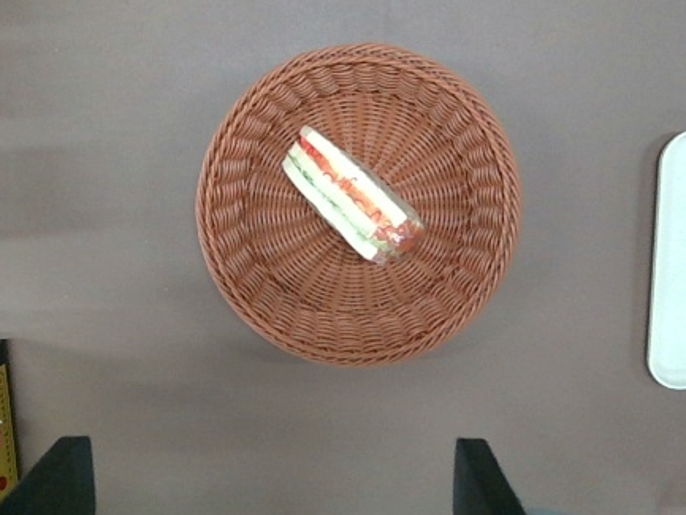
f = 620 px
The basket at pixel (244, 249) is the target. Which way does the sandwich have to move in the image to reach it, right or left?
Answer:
Left.
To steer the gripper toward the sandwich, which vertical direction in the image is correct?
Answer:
Up.
